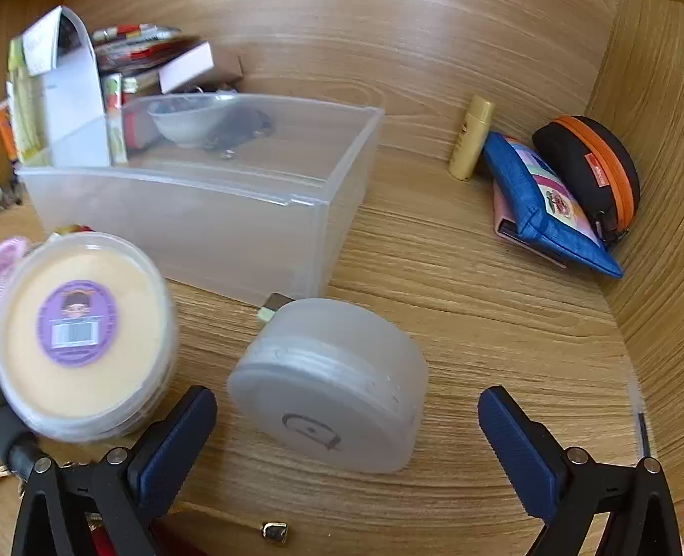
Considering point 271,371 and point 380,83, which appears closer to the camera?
point 271,371

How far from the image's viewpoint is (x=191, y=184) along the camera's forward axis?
0.372 ft

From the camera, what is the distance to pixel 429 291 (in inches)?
7.62

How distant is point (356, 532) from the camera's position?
0.09 metres

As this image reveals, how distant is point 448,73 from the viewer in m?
0.29

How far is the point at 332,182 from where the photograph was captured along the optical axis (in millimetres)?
116

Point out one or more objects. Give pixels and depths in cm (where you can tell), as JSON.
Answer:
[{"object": "clear bin", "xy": [191, 205]}, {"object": "white bowl", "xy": [186, 119], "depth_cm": 25.8}]

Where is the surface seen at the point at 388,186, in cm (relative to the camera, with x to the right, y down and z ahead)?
(4.4, -8.8, 28.7)

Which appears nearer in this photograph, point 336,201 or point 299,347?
point 299,347

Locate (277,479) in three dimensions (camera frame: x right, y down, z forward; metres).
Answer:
(-0.026, 0.080, 0.104)

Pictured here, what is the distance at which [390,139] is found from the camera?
0.36m

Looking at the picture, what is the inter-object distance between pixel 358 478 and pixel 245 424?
0.05m

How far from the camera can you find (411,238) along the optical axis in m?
0.23

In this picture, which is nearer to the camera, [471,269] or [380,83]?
[471,269]

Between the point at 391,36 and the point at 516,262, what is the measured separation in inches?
10.91

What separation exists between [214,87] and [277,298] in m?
0.29

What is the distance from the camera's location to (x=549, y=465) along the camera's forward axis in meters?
0.05

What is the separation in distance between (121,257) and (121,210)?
75 millimetres
